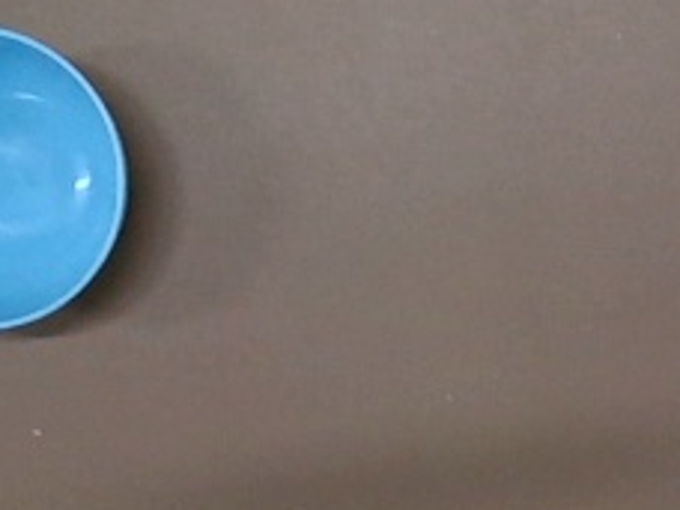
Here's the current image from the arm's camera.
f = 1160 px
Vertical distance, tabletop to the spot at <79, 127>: 0.7 in.
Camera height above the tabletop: 22.0 in.
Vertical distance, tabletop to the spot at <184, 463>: 0.0 in.
